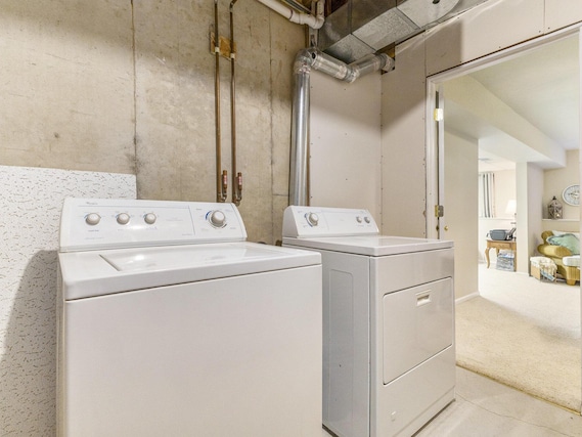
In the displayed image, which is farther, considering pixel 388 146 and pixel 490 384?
pixel 388 146

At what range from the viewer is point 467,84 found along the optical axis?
290 cm

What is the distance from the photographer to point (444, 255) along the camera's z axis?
4.86 feet

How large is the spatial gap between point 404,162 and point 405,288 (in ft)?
4.35

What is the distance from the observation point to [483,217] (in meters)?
6.99

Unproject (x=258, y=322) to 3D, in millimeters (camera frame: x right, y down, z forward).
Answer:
(-90, 294, 836)

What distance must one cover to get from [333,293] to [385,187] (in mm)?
1384

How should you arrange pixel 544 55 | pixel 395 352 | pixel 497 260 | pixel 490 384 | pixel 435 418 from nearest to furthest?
pixel 395 352 < pixel 435 418 < pixel 490 384 < pixel 544 55 < pixel 497 260

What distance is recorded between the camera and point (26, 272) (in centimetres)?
124

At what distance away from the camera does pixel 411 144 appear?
2248mm

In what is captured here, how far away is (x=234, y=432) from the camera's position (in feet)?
2.64

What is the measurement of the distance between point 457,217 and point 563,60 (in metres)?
1.78

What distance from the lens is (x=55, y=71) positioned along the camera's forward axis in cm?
132

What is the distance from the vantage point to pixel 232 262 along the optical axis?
2.69 ft

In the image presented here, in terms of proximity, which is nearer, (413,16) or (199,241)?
(199,241)

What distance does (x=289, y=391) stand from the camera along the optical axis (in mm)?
900

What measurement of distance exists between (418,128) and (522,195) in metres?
4.62

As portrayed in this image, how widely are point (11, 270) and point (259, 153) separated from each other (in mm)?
1268

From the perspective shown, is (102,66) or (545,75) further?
(545,75)

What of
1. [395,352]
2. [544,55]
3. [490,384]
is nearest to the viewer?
[395,352]

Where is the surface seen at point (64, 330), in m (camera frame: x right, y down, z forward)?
(-0.45, 0.22, 0.61)

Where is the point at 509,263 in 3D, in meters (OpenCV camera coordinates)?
(4.18, 0.86, 5.43)

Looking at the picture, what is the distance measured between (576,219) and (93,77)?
7.48m
